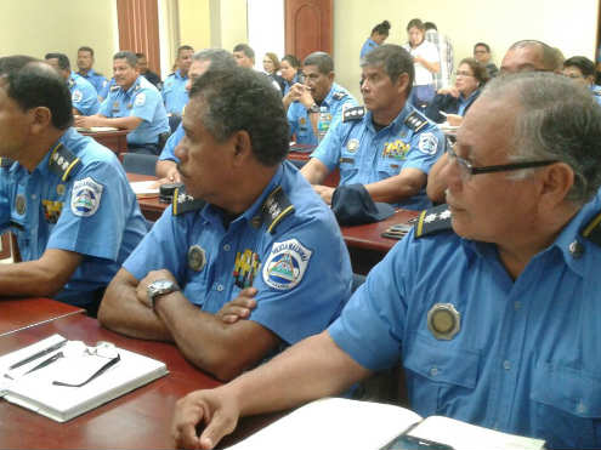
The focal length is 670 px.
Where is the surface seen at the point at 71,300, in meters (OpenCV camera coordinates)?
(-0.76, 0.25, 2.22)

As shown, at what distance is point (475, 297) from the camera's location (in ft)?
4.06

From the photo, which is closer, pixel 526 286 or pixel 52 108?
pixel 526 286

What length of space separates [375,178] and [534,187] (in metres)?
2.61

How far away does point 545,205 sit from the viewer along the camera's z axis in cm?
114

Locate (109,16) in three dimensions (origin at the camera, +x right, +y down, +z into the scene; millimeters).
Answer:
(-3169, -3472, 11173)

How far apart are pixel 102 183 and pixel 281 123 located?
2.41ft

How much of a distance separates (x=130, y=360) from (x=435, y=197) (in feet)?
5.76

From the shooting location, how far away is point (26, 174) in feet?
7.59

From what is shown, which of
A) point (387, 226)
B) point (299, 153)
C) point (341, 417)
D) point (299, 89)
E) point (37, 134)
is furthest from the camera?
point (299, 89)

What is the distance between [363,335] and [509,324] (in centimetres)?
27

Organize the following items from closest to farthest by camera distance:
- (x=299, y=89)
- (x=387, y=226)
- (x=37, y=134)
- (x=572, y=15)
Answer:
(x=37, y=134), (x=387, y=226), (x=299, y=89), (x=572, y=15)

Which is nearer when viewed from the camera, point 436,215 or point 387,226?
point 436,215

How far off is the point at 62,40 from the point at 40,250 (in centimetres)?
998

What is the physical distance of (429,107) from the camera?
27.5 feet

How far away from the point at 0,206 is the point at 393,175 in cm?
204

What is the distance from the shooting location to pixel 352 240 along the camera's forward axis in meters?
2.42

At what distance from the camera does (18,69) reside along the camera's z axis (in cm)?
220

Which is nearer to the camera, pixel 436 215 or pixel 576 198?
pixel 576 198

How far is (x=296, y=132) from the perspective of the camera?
20.6ft

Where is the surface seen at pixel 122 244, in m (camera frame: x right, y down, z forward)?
(-0.60, 0.07, 2.27)

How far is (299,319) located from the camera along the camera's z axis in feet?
5.02

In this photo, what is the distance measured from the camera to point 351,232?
8.31ft
